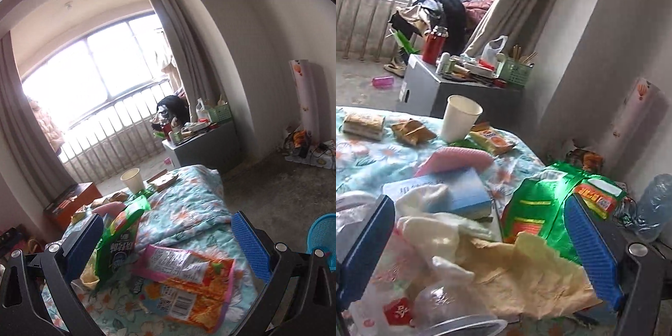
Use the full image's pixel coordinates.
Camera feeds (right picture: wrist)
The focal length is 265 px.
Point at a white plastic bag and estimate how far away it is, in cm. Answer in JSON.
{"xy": [388, 309], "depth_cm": 17.6}
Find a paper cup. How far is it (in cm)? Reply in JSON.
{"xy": [459, 116], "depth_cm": 50.4}
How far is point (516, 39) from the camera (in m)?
1.593
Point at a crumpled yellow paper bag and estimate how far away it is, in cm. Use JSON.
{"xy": [530, 274], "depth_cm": 25.1}
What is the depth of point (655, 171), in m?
1.500
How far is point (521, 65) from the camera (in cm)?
143.9
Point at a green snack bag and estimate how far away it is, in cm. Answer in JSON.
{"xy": [543, 202], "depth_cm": 34.7}
